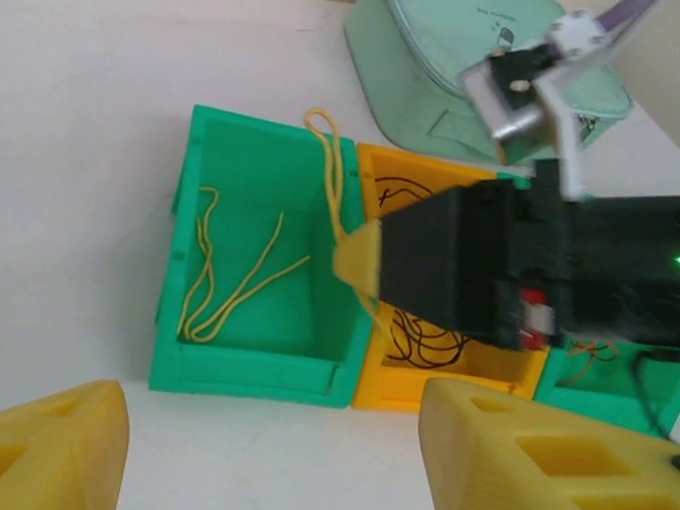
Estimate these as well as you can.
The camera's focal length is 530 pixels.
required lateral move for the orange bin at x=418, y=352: Right
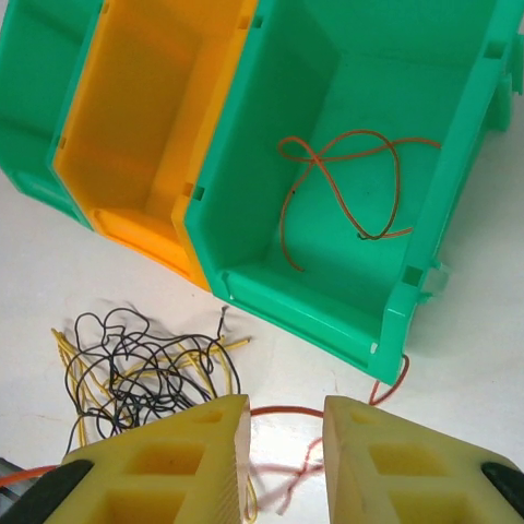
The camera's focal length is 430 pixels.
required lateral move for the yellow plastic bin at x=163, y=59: Left
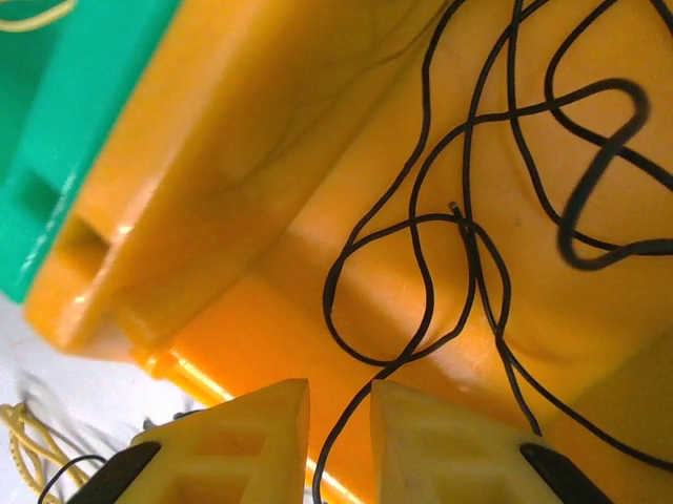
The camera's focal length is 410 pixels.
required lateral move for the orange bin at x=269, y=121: Left
